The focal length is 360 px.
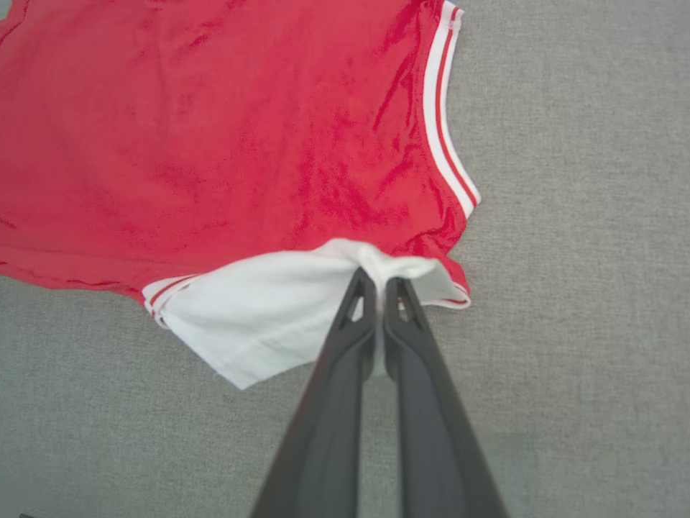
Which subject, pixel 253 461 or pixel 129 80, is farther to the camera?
pixel 129 80

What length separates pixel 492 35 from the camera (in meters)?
0.24

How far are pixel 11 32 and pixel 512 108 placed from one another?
1.550 feet

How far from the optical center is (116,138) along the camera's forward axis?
27.2cm

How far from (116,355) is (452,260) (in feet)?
0.72

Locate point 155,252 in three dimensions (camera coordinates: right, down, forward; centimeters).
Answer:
(-12.3, -0.5, 24.2)

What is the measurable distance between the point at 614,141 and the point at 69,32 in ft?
1.50

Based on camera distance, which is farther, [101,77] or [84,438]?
[101,77]

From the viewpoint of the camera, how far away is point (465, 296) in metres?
0.19

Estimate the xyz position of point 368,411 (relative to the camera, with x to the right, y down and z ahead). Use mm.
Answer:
(13, 85, 197)

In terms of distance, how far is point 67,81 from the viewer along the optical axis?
305mm

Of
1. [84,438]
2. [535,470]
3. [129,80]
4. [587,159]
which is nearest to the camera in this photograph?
[535,470]

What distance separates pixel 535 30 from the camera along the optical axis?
23.2 cm

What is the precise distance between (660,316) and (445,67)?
0.666 feet

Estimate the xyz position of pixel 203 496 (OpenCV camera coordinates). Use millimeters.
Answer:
(-82, 139, 212)

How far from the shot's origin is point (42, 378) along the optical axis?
247mm

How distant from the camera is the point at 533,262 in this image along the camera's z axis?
0.19 meters

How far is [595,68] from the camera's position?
0.21m

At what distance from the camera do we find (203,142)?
0.25 meters

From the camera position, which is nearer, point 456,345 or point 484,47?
point 456,345

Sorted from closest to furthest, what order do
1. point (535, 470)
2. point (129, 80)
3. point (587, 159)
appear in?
point (535, 470) → point (587, 159) → point (129, 80)

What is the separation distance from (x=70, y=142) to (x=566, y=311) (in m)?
0.37

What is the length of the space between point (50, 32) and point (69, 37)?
0.03 meters
